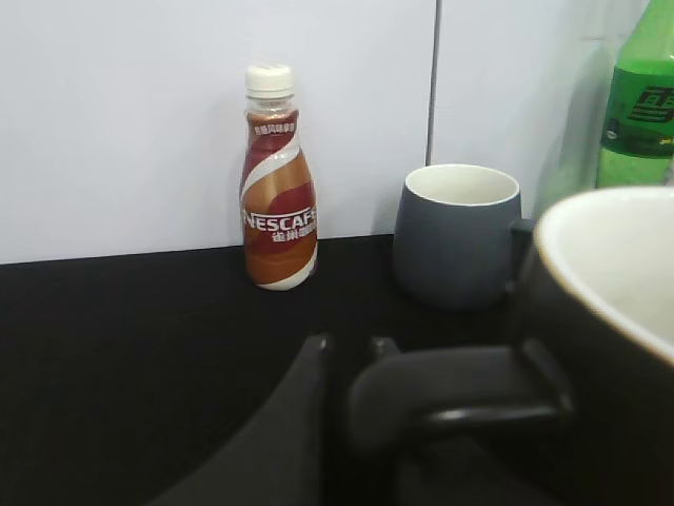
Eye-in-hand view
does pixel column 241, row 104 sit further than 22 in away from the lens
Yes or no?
No
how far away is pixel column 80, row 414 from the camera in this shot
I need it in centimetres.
28.6
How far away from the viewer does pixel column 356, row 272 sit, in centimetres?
41.7
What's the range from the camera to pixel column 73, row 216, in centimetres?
43.3
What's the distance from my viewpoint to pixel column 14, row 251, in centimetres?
44.0
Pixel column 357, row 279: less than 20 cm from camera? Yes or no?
No
